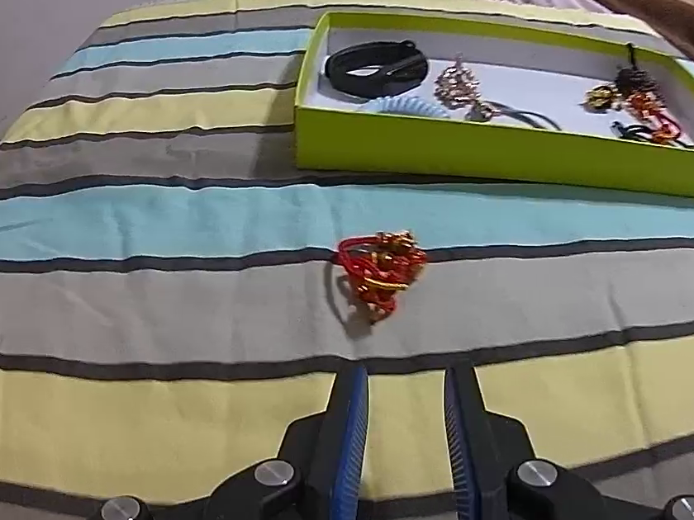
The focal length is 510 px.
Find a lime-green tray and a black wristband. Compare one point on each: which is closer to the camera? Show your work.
Lime-green tray: pixel (335, 138), depth ≈ 23.6 cm
Black wristband: pixel (400, 67), depth ≈ 30.0 cm
Depths: 23.6 < 30.0
Closer to the camera: lime-green tray
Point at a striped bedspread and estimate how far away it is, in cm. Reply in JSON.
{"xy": [125, 309], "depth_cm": 17.6}
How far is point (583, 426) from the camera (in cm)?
16.3
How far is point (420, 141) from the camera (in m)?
0.238
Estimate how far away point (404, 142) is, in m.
0.238
